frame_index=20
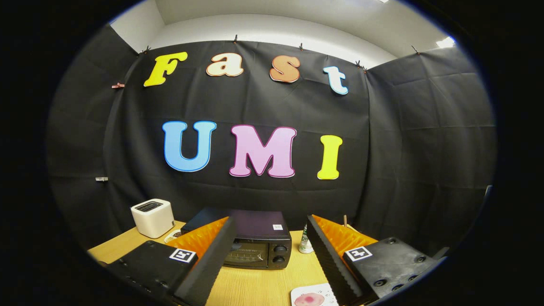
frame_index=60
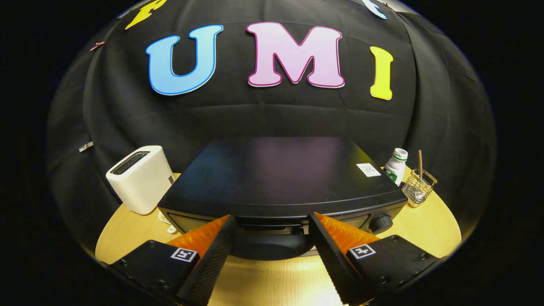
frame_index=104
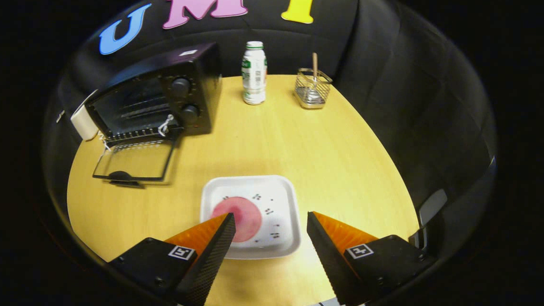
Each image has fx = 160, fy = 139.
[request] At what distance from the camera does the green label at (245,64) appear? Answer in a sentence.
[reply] The camera is 314 mm from the green label at (245,64).
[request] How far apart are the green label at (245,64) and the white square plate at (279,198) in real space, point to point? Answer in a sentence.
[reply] It's about 346 mm.
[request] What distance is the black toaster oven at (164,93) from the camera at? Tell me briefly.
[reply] Maybe 216 mm.
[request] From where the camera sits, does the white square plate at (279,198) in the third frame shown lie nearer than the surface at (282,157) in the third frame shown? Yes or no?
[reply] Yes.
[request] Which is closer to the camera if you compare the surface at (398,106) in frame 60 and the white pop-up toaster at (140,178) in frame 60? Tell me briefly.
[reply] the white pop-up toaster at (140,178) in frame 60
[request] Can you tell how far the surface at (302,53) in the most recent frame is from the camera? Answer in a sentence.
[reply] I'd estimate 633 mm.
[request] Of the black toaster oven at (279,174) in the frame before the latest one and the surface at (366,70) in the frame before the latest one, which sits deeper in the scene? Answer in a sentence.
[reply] The surface at (366,70) in the frame before the latest one lies farther out.
